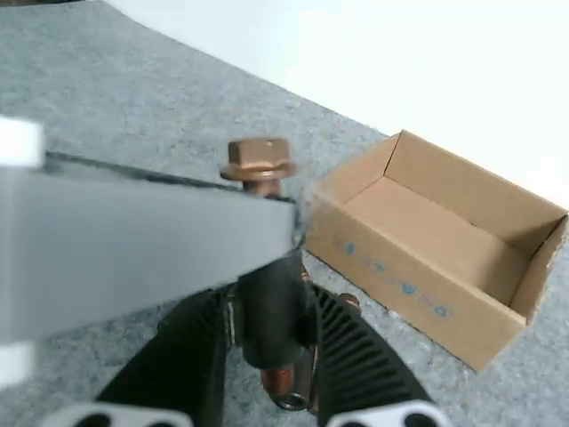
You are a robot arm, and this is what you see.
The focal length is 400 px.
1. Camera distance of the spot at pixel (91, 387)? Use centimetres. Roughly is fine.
19cm.
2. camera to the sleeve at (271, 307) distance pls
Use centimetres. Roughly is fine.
11cm.
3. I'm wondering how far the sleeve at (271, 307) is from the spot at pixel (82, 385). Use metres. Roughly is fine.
0.14m.
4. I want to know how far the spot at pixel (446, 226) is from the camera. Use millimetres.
351mm.
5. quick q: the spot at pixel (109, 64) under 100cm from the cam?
Yes.
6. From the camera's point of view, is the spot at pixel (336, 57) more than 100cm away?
No.
